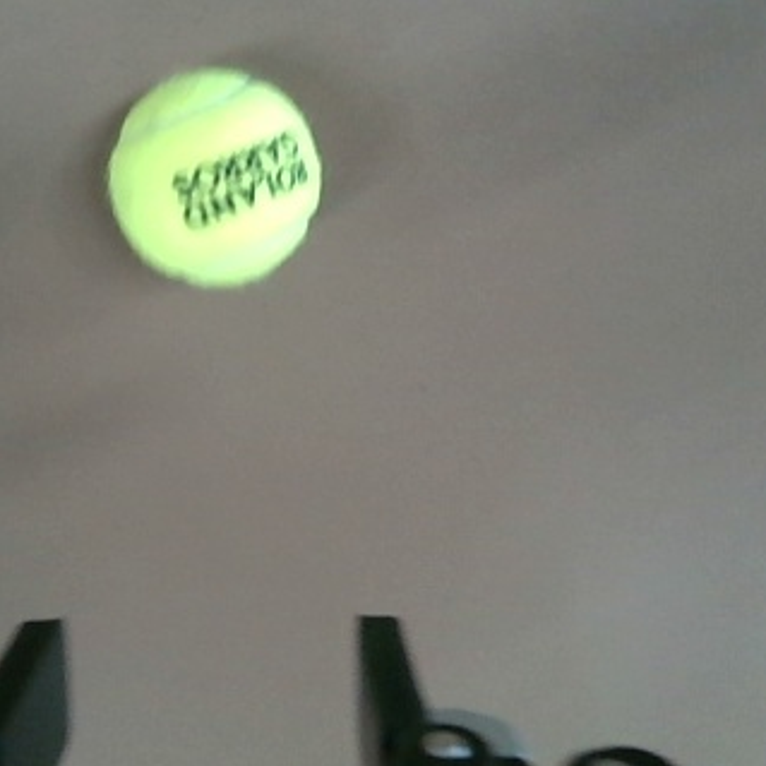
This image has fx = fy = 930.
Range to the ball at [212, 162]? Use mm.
~281 millimeters
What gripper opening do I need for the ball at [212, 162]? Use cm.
~6.7 centimeters
